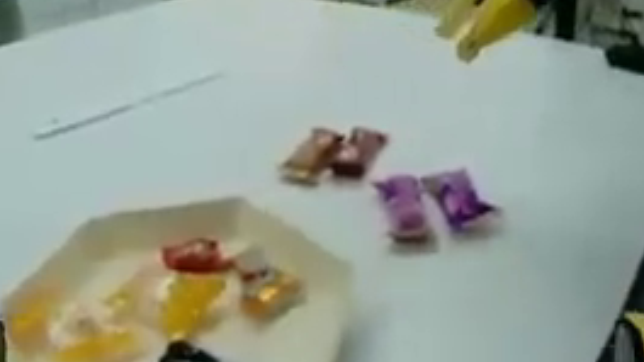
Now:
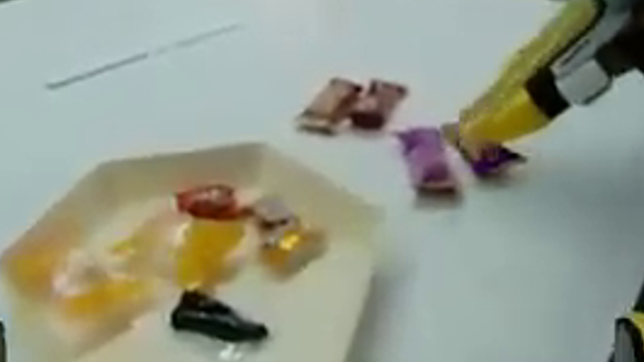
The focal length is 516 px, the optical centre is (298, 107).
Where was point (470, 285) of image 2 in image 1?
[441, 331]
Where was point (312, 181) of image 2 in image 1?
[289, 235]
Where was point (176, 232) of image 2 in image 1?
[161, 285]
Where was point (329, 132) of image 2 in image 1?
[309, 183]
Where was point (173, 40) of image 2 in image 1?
[162, 89]
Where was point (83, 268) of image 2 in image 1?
[76, 319]
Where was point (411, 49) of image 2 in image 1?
[395, 95]
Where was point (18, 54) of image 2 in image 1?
[12, 102]
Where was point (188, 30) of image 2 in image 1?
[177, 78]
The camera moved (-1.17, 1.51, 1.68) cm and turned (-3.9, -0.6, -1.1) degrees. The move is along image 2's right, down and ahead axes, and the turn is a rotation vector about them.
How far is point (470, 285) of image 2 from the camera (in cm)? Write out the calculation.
In image 1: (441, 331)
Lens distortion: too large to triangulate
Depth ~ 26.9 cm
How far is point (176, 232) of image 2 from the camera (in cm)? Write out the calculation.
In image 1: (161, 285)
Lens distortion: too large to triangulate
Depth ~ 28.4 cm
